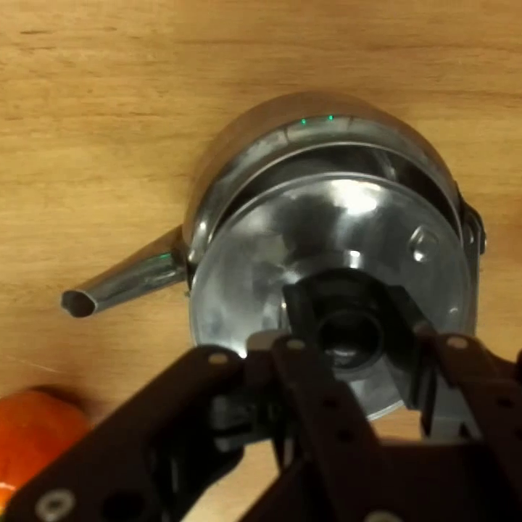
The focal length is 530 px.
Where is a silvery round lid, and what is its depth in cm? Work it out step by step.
Location: (336, 220)
Edges: (194, 274), (460, 244)
Size in the image = sqrt((460 - 194)^2 + (274 - 244)^2) = 268 px
True size ≈ 8.5 cm
Distance = focal length * true size / size in the image = 530 * 8.5 / 268 = 16.8 cm
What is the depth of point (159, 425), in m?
0.096
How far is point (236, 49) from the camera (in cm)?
23.0
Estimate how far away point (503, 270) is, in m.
0.287
